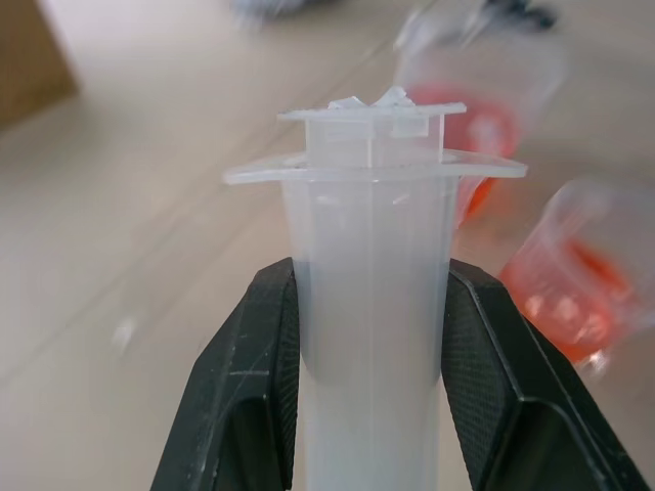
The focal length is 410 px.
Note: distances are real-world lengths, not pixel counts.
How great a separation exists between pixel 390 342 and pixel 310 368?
2.0 cm

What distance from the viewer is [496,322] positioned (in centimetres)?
6.7

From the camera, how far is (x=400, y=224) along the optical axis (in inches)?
3.14

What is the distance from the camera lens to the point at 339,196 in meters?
0.081

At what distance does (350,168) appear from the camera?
0.081 m

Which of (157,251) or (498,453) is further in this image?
(157,251)

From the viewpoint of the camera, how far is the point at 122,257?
0.265m

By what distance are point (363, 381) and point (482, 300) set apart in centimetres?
3.3

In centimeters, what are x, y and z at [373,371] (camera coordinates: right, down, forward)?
(1.0, 2.7, 8.9)

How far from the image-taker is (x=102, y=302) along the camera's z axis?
245mm

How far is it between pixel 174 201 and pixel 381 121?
0.253 metres

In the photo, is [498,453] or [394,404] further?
[394,404]

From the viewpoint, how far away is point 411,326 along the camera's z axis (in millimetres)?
85

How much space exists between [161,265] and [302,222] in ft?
0.680

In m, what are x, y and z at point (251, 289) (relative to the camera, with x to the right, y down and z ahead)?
(-0.015, 0.009, 0.081)

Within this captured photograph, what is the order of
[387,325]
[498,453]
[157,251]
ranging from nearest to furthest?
[498,453], [387,325], [157,251]

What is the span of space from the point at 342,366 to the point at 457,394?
0.025 metres

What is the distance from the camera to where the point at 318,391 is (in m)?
0.094

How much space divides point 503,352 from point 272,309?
3.9 centimetres

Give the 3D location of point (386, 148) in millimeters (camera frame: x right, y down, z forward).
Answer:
(12, -19, 80)

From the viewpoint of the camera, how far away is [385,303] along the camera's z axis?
83 millimetres

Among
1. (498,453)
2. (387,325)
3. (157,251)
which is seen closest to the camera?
(498,453)
